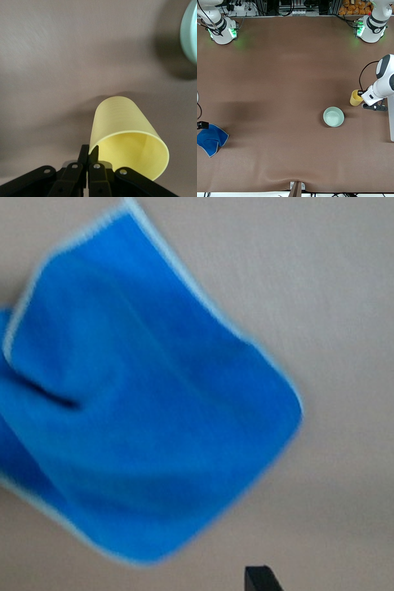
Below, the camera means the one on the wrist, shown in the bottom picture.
I need the width of the cloth at column 116, row 423. Report lengths in millimetres.
Answer:
149 mm
From the camera, how far is the cloth at column 116, row 423? Report lengths in millimetres.
Answer:
244 mm
